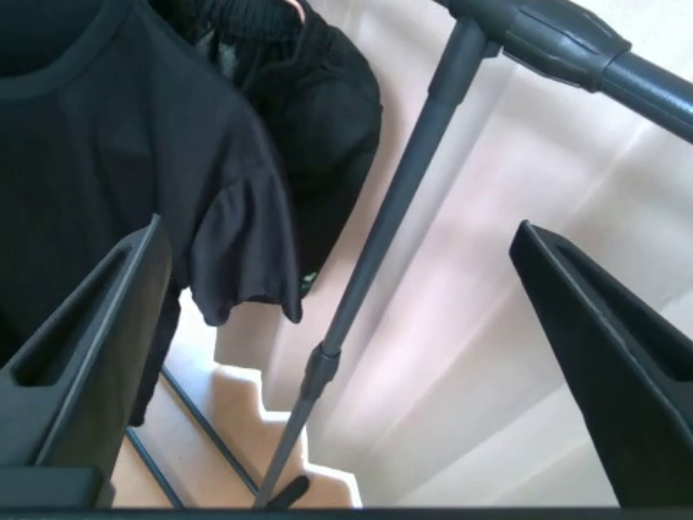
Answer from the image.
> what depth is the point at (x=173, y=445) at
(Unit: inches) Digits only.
43.8
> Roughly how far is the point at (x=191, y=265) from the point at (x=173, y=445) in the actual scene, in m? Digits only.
0.844
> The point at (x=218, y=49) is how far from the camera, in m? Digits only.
0.469
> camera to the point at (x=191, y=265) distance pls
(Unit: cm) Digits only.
45.8
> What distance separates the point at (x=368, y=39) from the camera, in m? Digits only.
0.533
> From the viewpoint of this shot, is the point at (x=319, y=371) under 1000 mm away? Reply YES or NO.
YES
